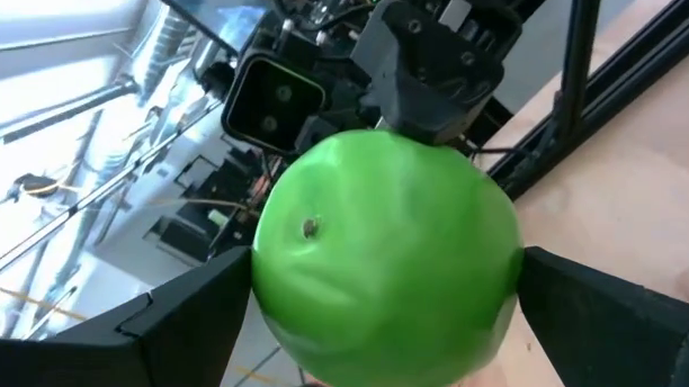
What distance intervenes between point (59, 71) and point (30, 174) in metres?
1.150

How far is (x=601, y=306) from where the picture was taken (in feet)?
0.238

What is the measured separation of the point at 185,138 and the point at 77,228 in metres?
1.640

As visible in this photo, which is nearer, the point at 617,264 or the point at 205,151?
the point at 617,264

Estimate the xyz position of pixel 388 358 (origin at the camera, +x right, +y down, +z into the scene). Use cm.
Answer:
(1.0, 3.8, 8.3)

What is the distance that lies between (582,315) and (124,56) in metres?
4.947

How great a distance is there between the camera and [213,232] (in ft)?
14.758

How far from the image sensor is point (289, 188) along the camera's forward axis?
3.80 inches

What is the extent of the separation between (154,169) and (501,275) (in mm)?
5207

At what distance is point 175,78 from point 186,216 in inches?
67.20

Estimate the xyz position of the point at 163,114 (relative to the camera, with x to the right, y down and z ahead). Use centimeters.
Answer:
(-223.0, -98.0, 449.2)

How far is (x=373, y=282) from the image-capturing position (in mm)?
80

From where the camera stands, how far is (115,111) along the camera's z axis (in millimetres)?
4222

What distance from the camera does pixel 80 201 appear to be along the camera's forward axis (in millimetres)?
4187

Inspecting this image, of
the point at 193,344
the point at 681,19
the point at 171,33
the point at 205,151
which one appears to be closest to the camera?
the point at 193,344

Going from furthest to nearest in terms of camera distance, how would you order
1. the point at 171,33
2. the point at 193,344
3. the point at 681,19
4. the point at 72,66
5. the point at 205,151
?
the point at 205,151 > the point at 171,33 > the point at 72,66 > the point at 681,19 > the point at 193,344

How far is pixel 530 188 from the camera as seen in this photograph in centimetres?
46.2

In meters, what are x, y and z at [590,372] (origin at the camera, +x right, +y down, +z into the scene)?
(0.053, 0.038, 0.077)

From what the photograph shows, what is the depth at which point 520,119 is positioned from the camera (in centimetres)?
55.5

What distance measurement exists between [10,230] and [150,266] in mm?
1391

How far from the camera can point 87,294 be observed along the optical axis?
4.301 metres

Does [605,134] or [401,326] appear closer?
[401,326]

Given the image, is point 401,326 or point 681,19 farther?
point 681,19
